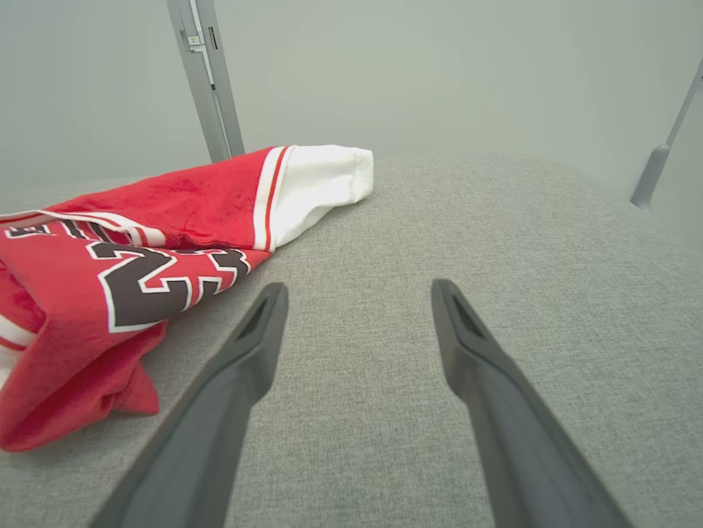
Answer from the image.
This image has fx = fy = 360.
[INFO] camera range to the spot at (x=192, y=398): 69 mm
[INFO] range to the spot at (x=436, y=508): 158 mm
[INFO] the spot at (x=537, y=105) distance from viewpoint: 750 mm
[INFO] sensor-to-spot at (x=233, y=439) distance: 71 mm
[INFO] the spot at (x=406, y=150) depth value: 787 mm
[INFO] depth to the spot at (x=138, y=82): 660 mm
